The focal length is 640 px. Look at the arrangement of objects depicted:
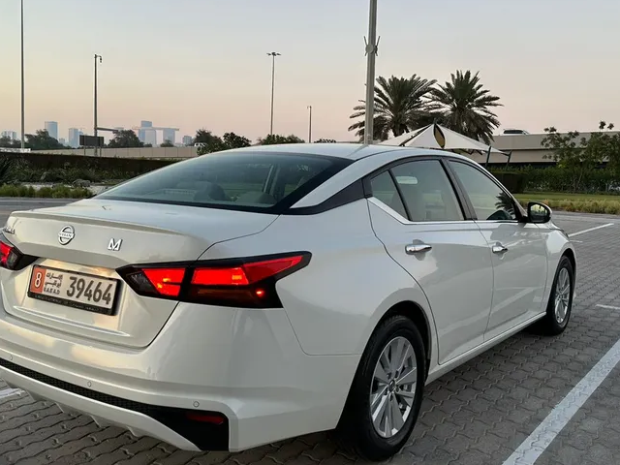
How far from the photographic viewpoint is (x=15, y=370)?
2.93 m

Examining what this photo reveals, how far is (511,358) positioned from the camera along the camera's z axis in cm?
505

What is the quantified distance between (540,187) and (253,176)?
166ft

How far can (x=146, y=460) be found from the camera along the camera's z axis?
3212 millimetres

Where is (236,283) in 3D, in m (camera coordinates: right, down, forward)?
(-0.28, 0.19, 2.45)

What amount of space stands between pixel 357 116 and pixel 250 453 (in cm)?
4574

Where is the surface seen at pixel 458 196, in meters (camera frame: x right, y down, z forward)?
(0.95, -0.23, 4.10)

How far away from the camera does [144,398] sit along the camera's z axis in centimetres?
248

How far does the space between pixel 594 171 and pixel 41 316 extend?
51244 mm

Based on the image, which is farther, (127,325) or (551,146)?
(551,146)

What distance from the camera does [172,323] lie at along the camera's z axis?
2466 millimetres

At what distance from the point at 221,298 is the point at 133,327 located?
0.40 metres

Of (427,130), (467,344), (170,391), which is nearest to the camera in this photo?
(170,391)

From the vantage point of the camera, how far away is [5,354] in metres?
2.97

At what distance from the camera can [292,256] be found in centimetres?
261

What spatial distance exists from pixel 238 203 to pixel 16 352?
1.21 m

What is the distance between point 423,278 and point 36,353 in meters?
1.89

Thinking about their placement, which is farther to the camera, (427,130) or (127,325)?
(427,130)

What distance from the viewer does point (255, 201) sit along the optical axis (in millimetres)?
3017

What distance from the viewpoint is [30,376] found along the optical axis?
2861 millimetres

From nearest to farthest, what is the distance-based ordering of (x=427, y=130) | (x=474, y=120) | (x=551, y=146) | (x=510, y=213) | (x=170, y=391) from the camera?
(x=170, y=391), (x=510, y=213), (x=427, y=130), (x=474, y=120), (x=551, y=146)

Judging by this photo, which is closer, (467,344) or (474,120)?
(467,344)

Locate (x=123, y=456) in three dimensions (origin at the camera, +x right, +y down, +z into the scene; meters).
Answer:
(-0.94, 1.13, 3.24)
